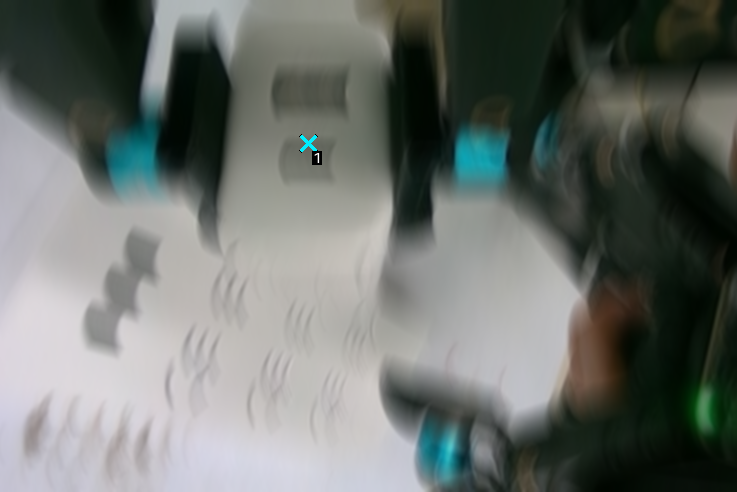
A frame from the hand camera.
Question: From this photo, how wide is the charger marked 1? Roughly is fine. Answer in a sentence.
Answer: The true width of the charger marked 1 is 3 cm.

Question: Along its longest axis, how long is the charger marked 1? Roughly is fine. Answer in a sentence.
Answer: Along its longest axis, the charger marked 1 measures 6 cm.

